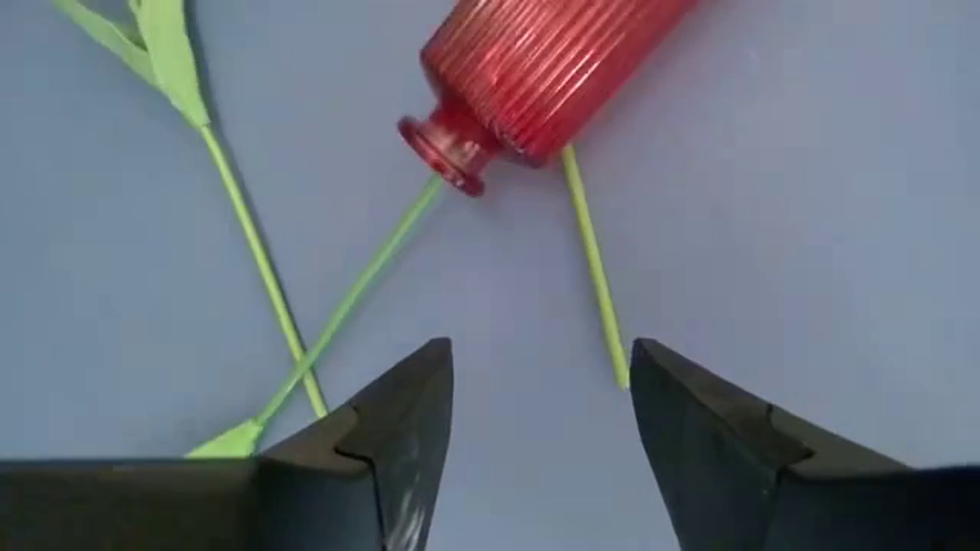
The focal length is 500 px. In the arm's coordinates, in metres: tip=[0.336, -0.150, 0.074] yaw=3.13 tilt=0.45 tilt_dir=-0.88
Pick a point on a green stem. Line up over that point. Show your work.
Green stem: pixel (607, 311)
Where the gripper would land: (586, 325)
Offset right in the picture ≈ 0.007 m
Offset up in the picture ≈ 0.005 m
Picture right, in the arm's axes = (cos(yaw), sin(yaw)) = (cos(3.13), sin(3.13)) = (-1.000, 0.012)
Picture up, in the arm's axes = (-sin(yaw), cos(yaw)) = (-0.012, -1.000)
Move = offset right × picture right + offset up × picture up = 0.007 × (-1.000, 0.012) + 0.005 × (-0.012, -1.000) = (-0.007, -0.005) m
New position = tip + move = (0.336, -0.150) + (-0.007, -0.005) = (0.329, -0.155) m
Distance to move = √((-0.007)² + (-0.005)²) = 0.009 m
Lined up to begin with (within 0.02 m)? 0.009 < 0.02, so yes
